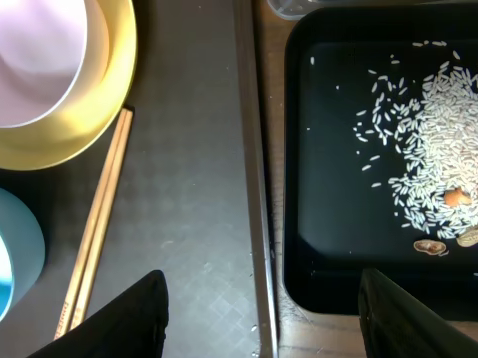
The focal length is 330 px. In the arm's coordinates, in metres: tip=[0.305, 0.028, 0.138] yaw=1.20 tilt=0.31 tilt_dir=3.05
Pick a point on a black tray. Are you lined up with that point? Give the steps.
Black tray: pixel (341, 249)
Going straight down, the gripper lands at: (275, 200)
Offset right in the image ≈ 0.051 m
Offset up in the image ≈ -0.036 m
Image right, in the arm's axes = (cos(yaw), sin(yaw)) = (cos(1.20), sin(1.20)) = (0.362, 0.932)
Image up, in the arm's axes = (-sin(yaw), cos(yaw)) = (-0.932, 0.362)
Move = offset right × image right + offset up × image up = 0.051 × (0.362, 0.932) + (-0.036) × (-0.932, 0.362) = (0.052, 0.035) m
Target = tip + move = (0.305, 0.028) + (0.052, 0.035) = (0.357, 0.063) m
Distance to move = √(0.052² + 0.035²) = 0.063 m
Lined up (within 0.02 m)? 0.063 ≥ 0.02, so no
